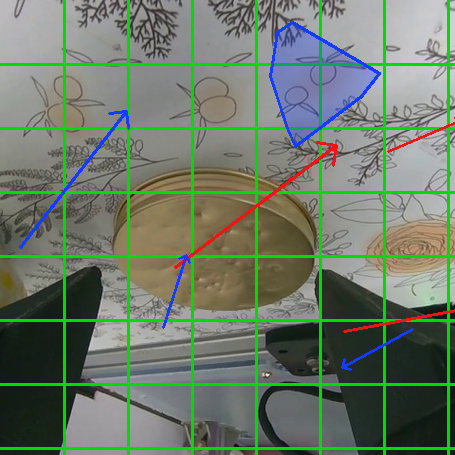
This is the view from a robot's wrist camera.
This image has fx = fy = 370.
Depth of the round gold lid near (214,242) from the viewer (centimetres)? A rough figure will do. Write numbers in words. Fourteen centimetres.
